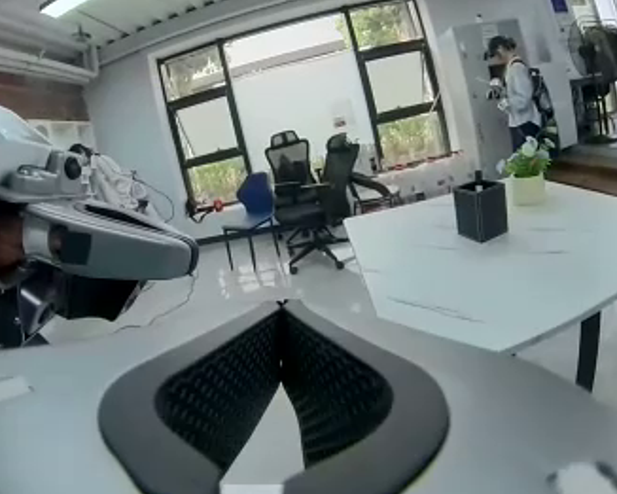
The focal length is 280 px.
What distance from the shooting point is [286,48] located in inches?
116.04

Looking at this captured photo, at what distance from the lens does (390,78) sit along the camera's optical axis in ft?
10.137

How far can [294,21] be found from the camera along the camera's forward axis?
2.810 meters

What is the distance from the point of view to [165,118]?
319.3 cm

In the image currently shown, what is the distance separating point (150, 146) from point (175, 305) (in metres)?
2.196

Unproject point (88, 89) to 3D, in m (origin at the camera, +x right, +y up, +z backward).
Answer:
(-3.090, 1.999, -2.880)

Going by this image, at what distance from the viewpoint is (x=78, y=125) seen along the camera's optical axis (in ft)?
8.588

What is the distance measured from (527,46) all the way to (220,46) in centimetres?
402.9

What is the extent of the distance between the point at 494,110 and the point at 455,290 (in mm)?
3102

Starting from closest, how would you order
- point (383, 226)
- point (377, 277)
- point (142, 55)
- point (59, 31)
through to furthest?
point (377, 277) → point (383, 226) → point (59, 31) → point (142, 55)

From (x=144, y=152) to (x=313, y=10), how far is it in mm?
2848

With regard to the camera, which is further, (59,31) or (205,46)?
(205,46)

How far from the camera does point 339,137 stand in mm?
2416

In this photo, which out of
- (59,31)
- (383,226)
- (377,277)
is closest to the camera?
(377,277)

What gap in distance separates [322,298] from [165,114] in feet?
10.086

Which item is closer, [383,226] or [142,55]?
[383,226]

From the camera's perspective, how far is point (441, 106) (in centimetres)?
315.9

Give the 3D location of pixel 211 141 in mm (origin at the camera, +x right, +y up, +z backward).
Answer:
(-1289, 1353, -3426)

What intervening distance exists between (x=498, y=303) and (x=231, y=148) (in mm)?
3557

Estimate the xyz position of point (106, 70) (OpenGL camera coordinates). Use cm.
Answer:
(-274.6, 221.7, -279.6)

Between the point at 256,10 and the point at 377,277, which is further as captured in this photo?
the point at 256,10

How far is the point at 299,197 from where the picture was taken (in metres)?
2.655

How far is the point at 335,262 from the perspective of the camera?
2.313 metres
